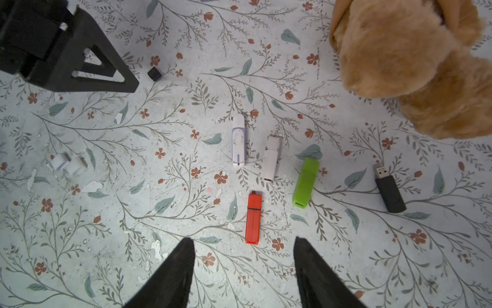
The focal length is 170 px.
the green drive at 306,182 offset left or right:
3.0 inches right.
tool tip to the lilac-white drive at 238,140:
5.7 inches.
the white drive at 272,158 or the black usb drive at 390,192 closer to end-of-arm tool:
The white drive.
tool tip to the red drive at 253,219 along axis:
3.6 inches.
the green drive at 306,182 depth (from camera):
8.3 inches.
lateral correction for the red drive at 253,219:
0.4 inches right.
